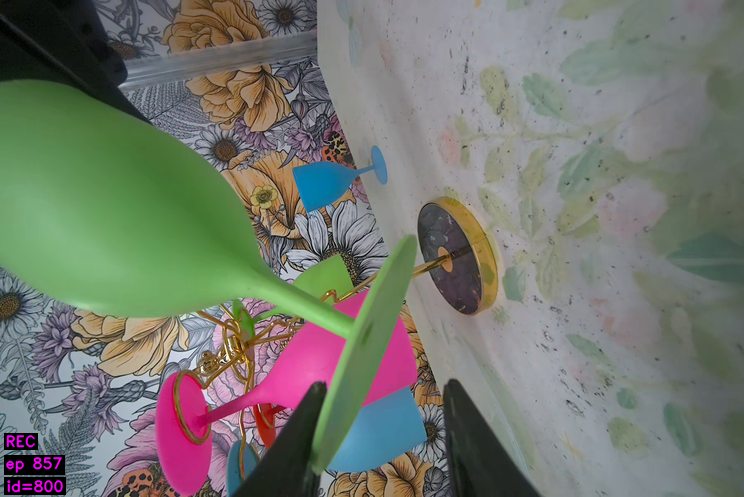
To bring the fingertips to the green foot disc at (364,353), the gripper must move 0.6 centimetres to the left, 2.1 centimetres up and 0.1 centimetres back.
